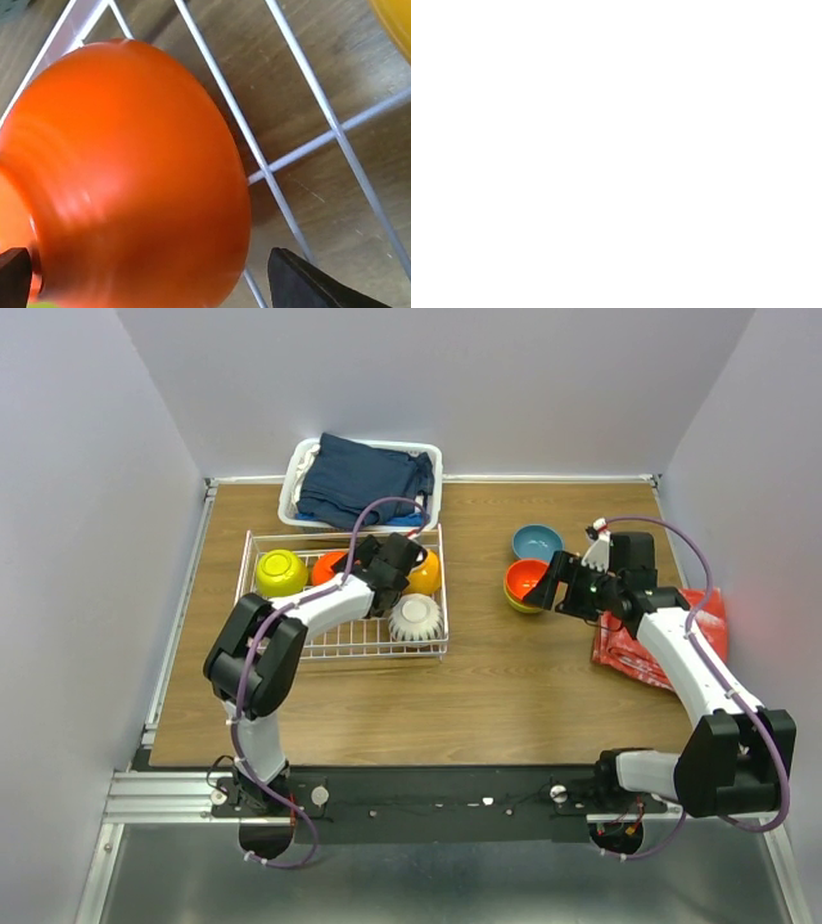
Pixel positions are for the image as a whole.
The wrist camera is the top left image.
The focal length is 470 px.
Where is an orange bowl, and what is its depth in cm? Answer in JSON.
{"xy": [131, 183], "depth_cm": 13.9}
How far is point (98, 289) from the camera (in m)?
0.147
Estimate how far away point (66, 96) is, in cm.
14.9
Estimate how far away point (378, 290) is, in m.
0.177
